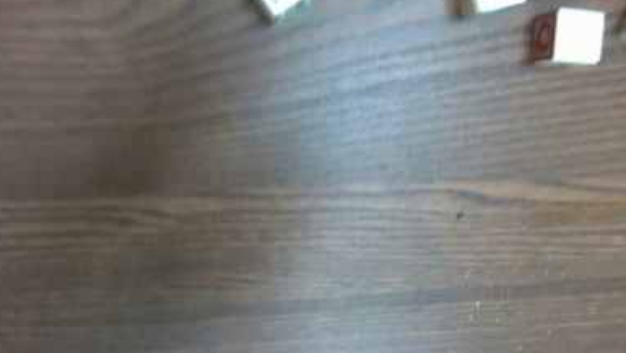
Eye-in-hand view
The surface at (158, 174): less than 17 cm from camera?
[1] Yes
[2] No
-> 2
